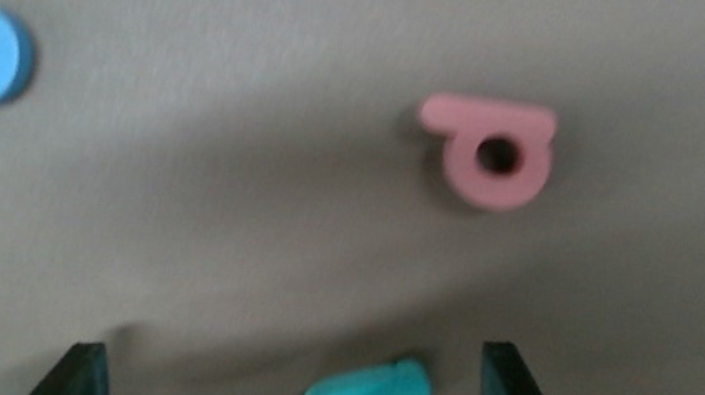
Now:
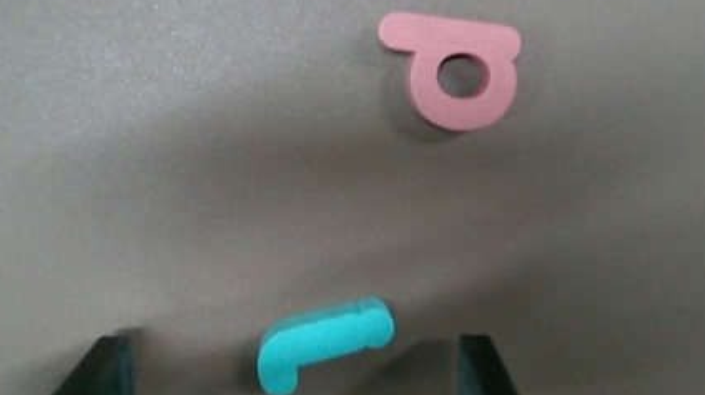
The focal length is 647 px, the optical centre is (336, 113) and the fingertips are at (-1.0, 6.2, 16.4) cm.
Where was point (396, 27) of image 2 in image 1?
[437, 106]
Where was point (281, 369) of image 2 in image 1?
out of view
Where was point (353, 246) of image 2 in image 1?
[385, 296]
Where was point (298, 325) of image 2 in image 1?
[339, 387]
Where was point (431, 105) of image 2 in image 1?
[469, 184]
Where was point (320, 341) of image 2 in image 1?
out of view
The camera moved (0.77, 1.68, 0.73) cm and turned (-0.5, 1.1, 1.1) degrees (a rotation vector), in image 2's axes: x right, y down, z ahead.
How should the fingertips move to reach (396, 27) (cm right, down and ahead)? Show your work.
In image 1: (437, 106)
Lens distortion: small
With the camera's turn undone = (437, 106) rotated by (0.5, -1.1, -1.1) degrees = (424, 99)
Shift in y = 99 − 27 = 72 px
Pixels from centre = 99 − 113 = -14 px
Depth = (focal length × move down − pixels from centre × move ahead) / shift = (647 × 1.68 − (-14) × 0.73) / 72 = (1086.96 − (-10.22)) / 72 = 1097.18 / 72 = 15.2 cm
Right of the camera = (x − centre x) × depth / focal length = (396 − 336) × 15.2 / 647 = 1.4 cm
Down from the camera = (y − centre y) × depth / focal length = (27 − 113) × 15.2 / 647 = -2.0 cm
Offset = (right, down, depth) − fingertips = (1.4, -2.0, 15.2) − (-1.0, 6.2, 16.4) = (2.4, -8.2, -1.2) cm
Would the fingertips close on that exact spot? no
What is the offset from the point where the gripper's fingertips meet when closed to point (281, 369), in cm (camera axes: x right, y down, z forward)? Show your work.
In image 1: out of view, so can't triangulate
Depth by eye ≈ 14.7 cm
Right of the camera = (x − centre x) × depth / focal length = (281 − 336) × 14.7 / 647 = -1.2 cm
Down from the camera = (y − centre y) × depth / focal length = (369 − 113) × 14.7 / 647 = 5.8 cm
Offset = (right, down, depth) − fingertips = (-1.2, 5.8, 14.7) − (-1.0, 6.2, 16.4) = (-0.2, -0.4, -1.7) cm
Would the fingertips close on that exact spot? yes
